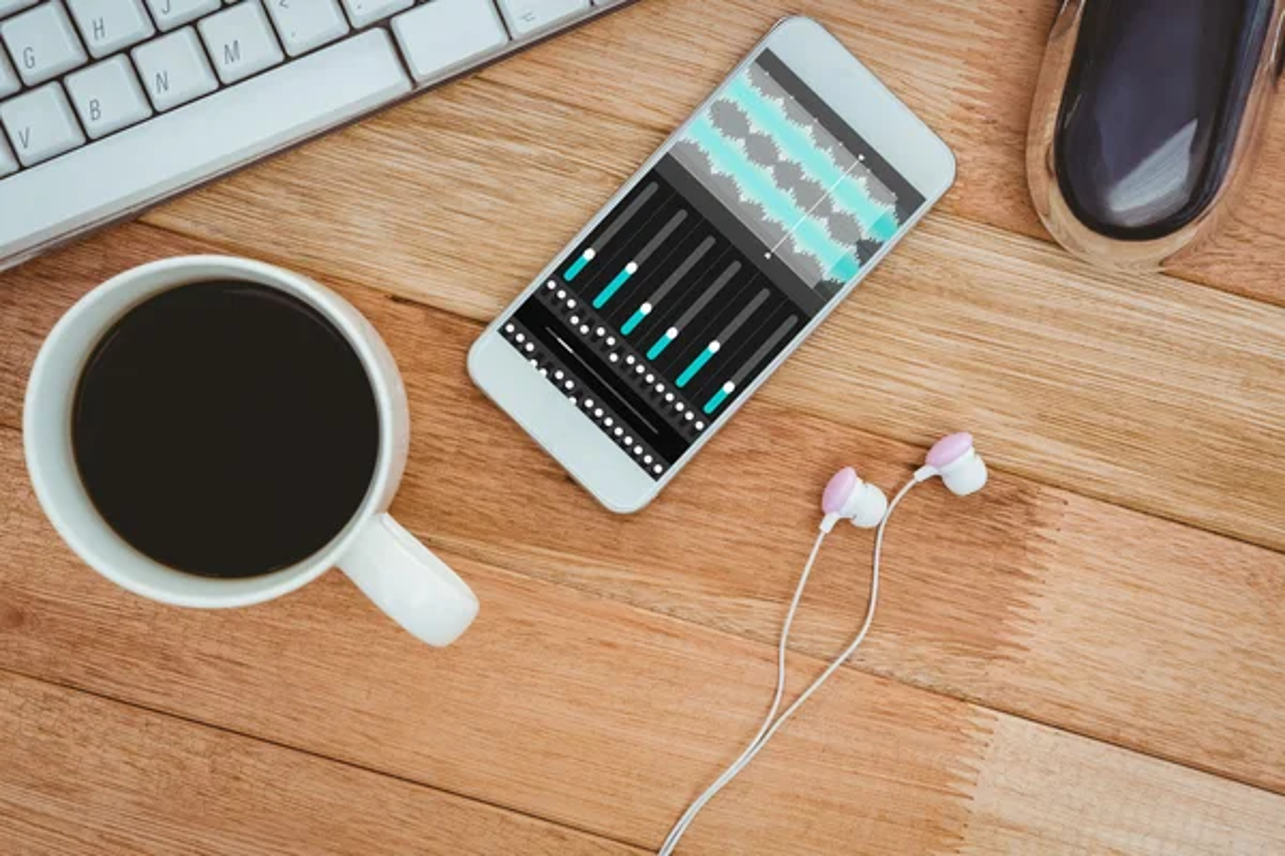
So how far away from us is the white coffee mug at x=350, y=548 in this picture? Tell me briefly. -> 40.5 centimeters from the camera.
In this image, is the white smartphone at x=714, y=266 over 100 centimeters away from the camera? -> No.
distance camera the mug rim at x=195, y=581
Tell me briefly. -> Maybe 41.7 centimeters.
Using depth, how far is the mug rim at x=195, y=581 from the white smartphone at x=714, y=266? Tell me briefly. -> Approximately 15.7 centimeters.
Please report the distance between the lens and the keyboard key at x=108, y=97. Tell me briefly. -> It's roughly 43.6 centimeters from the lens.
